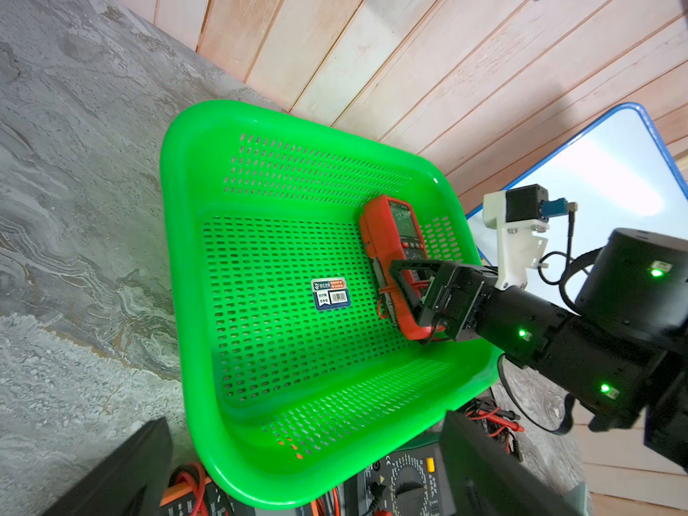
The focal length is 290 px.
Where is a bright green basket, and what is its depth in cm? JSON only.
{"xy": [311, 389], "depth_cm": 29.0}
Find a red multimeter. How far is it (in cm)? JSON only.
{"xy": [391, 235], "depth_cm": 34.8}
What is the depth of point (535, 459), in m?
0.481
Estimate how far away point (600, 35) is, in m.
0.320
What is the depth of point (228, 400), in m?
0.247
